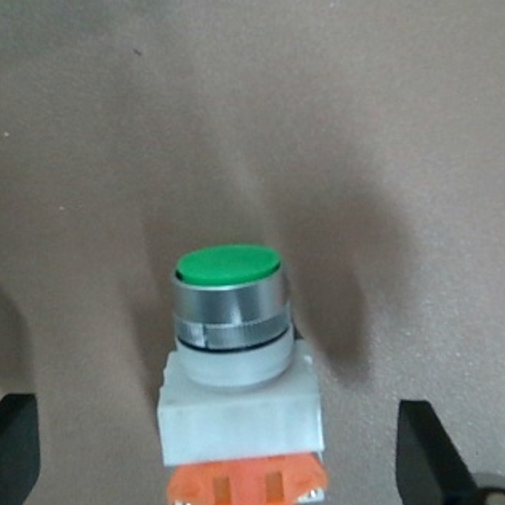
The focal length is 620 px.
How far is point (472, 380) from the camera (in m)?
0.168
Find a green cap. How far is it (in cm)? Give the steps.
Position in the image: (233, 263)
Edges: (177, 266), (279, 266)
Apparent span = 279 - 177 = 102 px
Actual span ≈ 2.3 cm
Distance = focal length × actual span / apparent span = 620 × 2.3 / 102 = 14.0 cm
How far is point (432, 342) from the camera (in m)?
0.165
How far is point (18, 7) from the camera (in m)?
0.142
